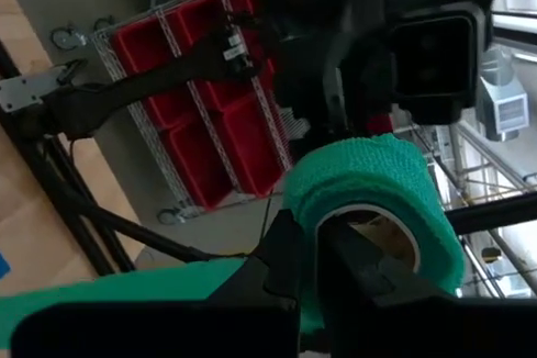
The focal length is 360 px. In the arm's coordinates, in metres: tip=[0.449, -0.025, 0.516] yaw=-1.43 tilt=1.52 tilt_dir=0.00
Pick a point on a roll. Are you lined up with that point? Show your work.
Roll: at (369, 187)
Spot straight below the gripper: (305, 225)
Error right in the picture ≈ -0.012 m (as if seen from straight overhead; perspective puts the point's pixel right of the landing spot)
Error up in the picture ≈ -0.007 m (as if seen from straight overhead; perspective puts the point's pixel above the landing spot)
Picture right, in the arm's axes = (cos(yaw), sin(yaw)) = (cos(-1.43), sin(-1.43)) = (0.140, -0.990)
Picture up, in the arm's axes = (-sin(yaw), cos(yaw)) = (0.990, 0.140)
Move = error right × picture right + error up × picture up = -0.012 × (0.140, -0.990) + (-0.007) × (0.990, 0.140) = (-0.009, 0.011) m
Goal = tip + move = (0.449, -0.025) + (-0.009, 0.011) = (0.440, -0.014) m
Length of the move = √((-0.009)² + 0.011²) = 0.014 m
Lined up (within 0.02 m)? 0.014 < 0.02, so yes
